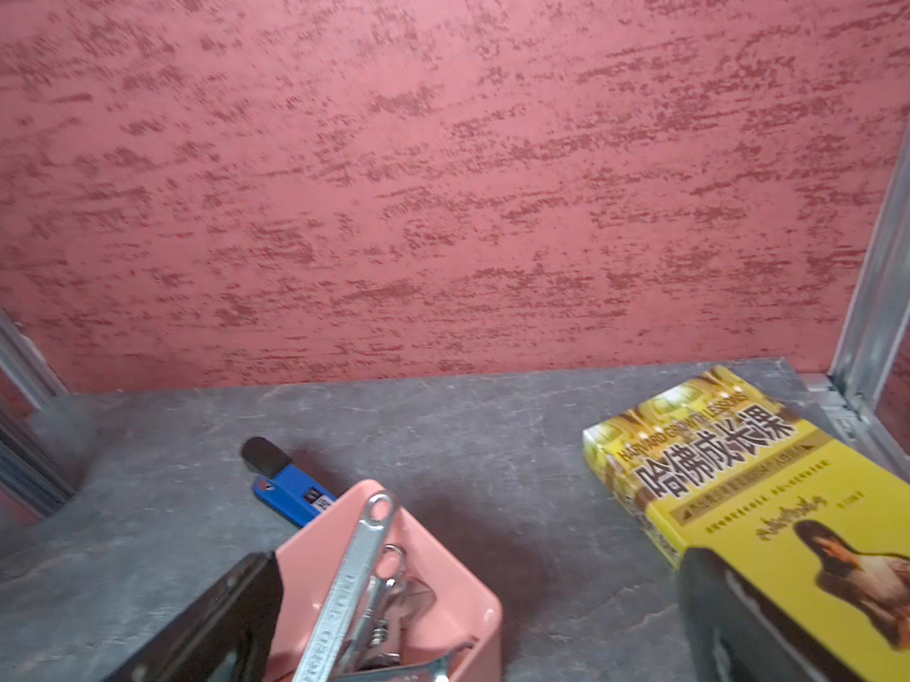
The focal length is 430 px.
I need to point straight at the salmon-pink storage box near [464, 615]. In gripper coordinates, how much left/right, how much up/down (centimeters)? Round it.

1 cm left; 23 cm down

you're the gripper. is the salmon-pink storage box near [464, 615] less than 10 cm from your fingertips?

no

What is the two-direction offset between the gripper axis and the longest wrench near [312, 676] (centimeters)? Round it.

10 cm left; 21 cm down

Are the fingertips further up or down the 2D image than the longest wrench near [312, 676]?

up

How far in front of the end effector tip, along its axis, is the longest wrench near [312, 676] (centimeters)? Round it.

9 cm

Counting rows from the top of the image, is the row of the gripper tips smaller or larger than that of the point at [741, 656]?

smaller

